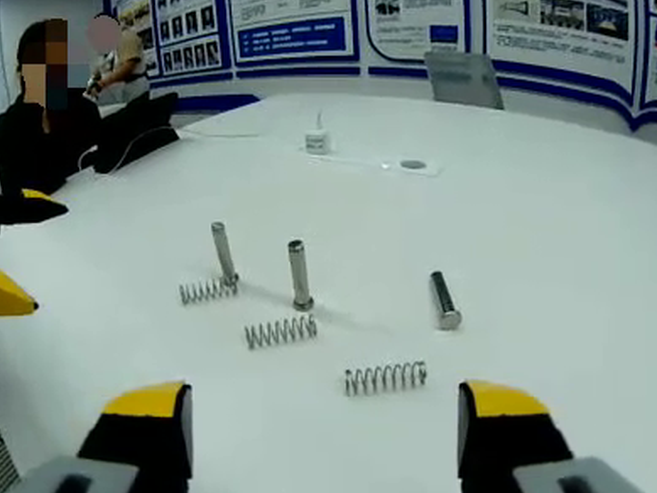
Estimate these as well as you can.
estimated depth of the point at (328, 68):
2.33m
nearer of the point at (526, 9) and the point at (375, 183):
the point at (375, 183)
d_depth(the point at (597, 335), the point at (546, 399)):
0.03m
